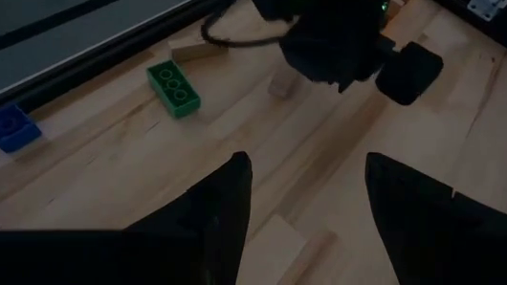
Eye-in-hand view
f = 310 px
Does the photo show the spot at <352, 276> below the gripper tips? Yes.
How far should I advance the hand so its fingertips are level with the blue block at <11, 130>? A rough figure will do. 16 centimetres in the pointing direction.
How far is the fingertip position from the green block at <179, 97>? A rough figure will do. Roughly 27 centimetres.
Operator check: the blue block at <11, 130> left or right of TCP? Left, that's it.
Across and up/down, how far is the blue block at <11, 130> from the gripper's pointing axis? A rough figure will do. The in-plane displacement from the gripper axis to the blue block at <11, 130> amounts to 26 centimetres to the left and 5 centimetres down.
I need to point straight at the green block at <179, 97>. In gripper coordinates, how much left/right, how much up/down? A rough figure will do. Move 13 centimetres to the left and 4 centimetres down.
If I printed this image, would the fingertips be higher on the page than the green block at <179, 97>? No.
